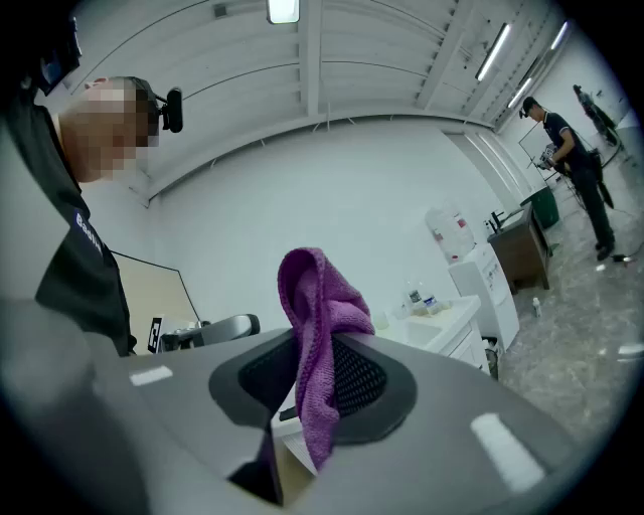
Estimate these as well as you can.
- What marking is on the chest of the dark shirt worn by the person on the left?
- White lettering
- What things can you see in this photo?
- There are two people, a cloth, a gripper, a water dispenser with a large bottle, a brown desk, a green bin, a white counter and ceiling lights.
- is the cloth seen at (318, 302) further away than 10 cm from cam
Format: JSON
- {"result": false}
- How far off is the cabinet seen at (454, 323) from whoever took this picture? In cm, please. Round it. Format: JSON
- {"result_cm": 46}
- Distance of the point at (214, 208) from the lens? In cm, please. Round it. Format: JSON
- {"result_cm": 119}
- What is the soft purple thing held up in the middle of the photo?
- It is a cloth that looks like a small towel.
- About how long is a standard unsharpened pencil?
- A standard unsharpened pencil is about 19 centimetres long.
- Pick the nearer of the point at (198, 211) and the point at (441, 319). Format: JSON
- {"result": "point at (441, 319)"}
